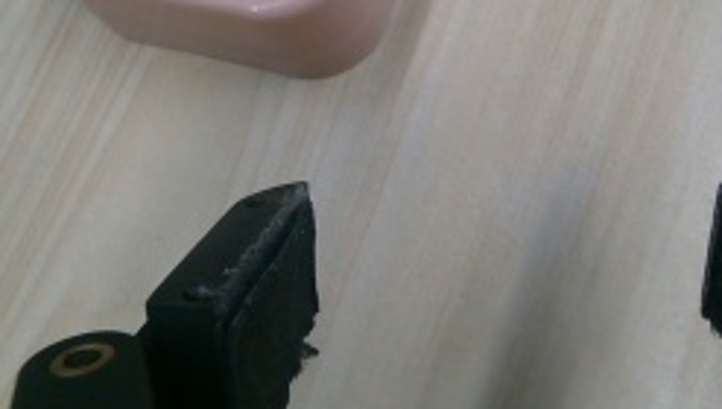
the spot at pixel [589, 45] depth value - 15.7 cm
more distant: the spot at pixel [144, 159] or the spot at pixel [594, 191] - the spot at pixel [144, 159]
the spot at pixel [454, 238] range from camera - 15.7 cm
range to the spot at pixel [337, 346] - 15.9 cm
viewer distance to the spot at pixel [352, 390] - 15.7 cm
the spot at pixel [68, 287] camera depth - 17.7 cm
